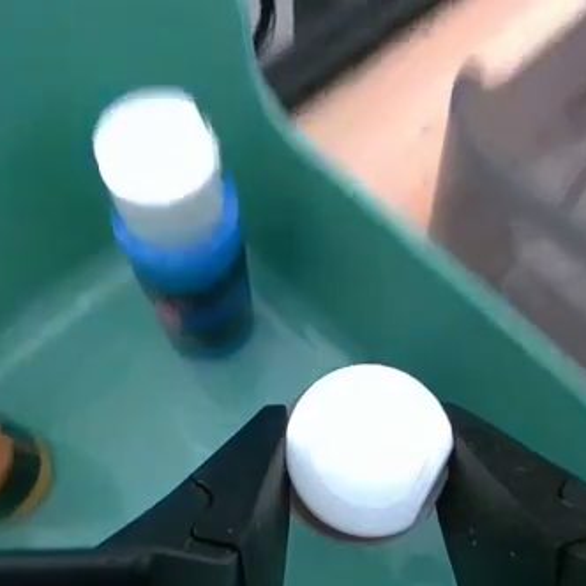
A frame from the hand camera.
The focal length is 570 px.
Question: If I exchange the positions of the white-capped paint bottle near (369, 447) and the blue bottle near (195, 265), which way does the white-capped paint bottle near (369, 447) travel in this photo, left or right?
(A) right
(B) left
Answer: (B) left

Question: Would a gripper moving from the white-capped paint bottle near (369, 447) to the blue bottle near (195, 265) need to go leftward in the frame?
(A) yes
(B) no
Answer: (A) yes

